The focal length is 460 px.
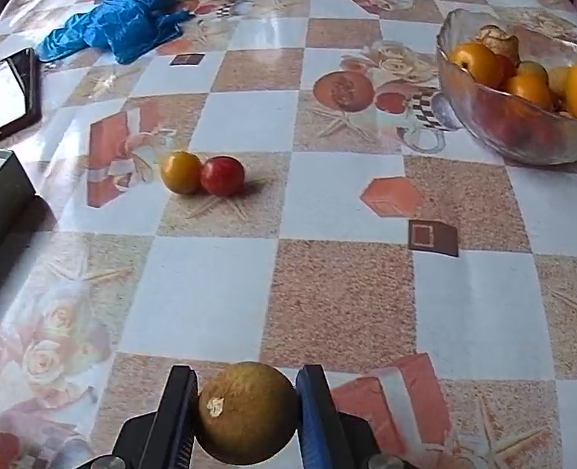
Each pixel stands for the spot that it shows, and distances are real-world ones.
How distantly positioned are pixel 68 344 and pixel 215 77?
0.220 metres

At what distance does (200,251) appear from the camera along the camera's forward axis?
21.8cm

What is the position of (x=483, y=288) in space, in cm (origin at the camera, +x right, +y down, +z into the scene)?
(8.9, 2.3, 19.5)

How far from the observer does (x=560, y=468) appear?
0.138m

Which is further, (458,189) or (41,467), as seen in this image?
(458,189)

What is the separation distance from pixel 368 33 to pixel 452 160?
6.65 inches

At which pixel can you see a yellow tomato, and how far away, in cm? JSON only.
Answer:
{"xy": [181, 172], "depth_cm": 23.3}

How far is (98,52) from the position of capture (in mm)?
383

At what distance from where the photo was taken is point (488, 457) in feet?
0.480

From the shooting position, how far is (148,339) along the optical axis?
0.188m

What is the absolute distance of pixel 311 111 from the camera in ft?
0.937

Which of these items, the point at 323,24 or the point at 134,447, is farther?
the point at 323,24

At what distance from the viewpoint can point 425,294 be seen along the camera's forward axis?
19.4cm

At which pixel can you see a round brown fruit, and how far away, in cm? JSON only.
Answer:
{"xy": [246, 413], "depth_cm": 10.0}

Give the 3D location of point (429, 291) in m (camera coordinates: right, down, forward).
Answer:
(0.063, 0.025, 0.195)

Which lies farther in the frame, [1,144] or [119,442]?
[1,144]

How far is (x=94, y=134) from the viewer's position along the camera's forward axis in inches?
11.41

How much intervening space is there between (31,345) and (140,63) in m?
0.258

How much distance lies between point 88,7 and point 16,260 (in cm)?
41.5
